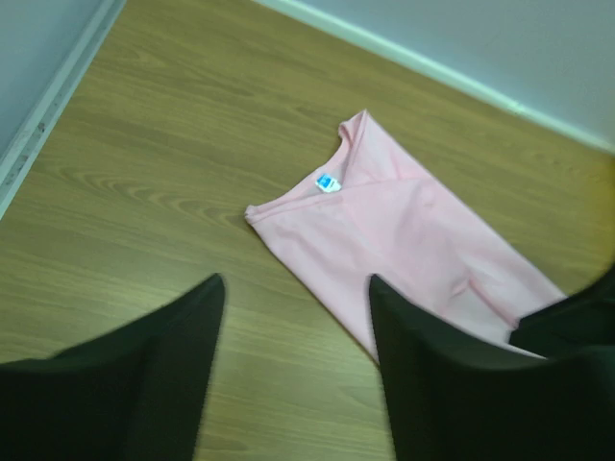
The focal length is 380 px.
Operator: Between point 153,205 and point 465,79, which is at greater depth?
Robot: point 465,79
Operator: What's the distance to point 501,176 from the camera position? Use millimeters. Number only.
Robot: 541
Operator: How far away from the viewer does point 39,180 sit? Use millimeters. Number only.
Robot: 363
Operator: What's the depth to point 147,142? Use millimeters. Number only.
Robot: 405
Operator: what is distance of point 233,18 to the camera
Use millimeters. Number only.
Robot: 491
